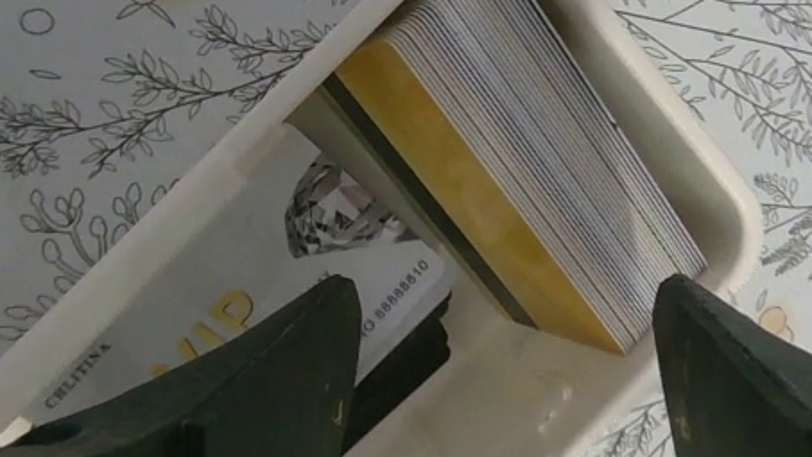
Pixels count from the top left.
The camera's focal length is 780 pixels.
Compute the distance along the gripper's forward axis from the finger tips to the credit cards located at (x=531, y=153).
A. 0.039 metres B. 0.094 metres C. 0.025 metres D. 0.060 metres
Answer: C
